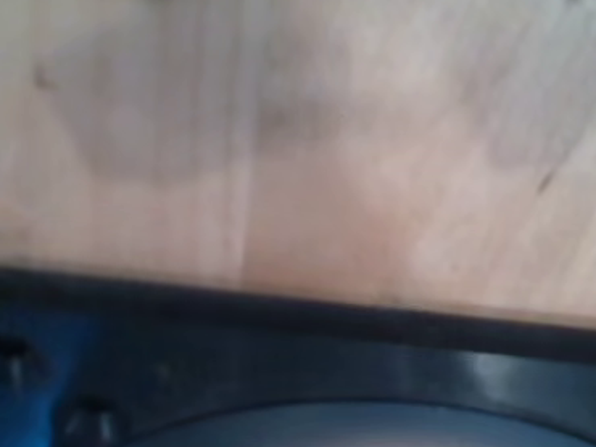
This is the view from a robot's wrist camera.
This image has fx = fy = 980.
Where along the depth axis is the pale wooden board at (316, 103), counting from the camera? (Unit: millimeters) 109mm or so.
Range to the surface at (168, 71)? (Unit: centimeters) Close to 10.6cm.
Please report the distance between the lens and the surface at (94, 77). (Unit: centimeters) Close to 10.7cm.
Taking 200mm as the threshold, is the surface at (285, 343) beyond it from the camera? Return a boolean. false
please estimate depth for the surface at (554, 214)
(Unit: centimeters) I'd say 11.9cm.
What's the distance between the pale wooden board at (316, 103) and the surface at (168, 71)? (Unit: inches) They're about 0.6in apart.
